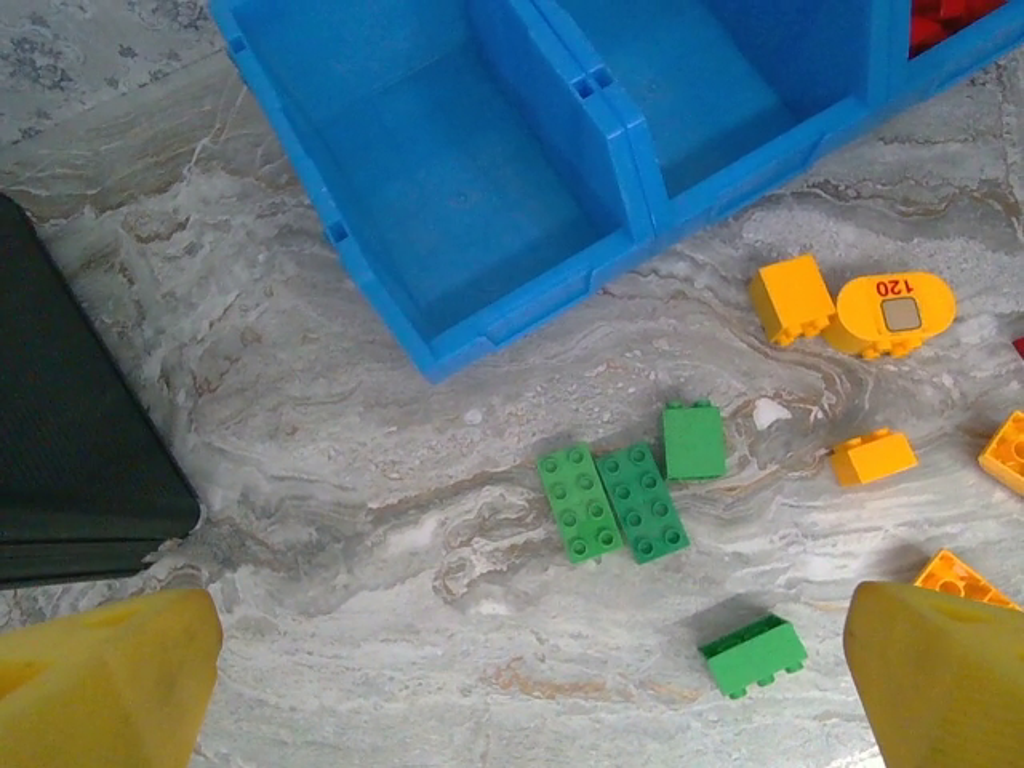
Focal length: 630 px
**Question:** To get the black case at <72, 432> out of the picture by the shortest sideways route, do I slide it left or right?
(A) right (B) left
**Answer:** (B) left

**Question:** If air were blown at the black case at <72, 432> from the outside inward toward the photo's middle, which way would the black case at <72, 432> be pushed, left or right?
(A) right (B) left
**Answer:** (A) right

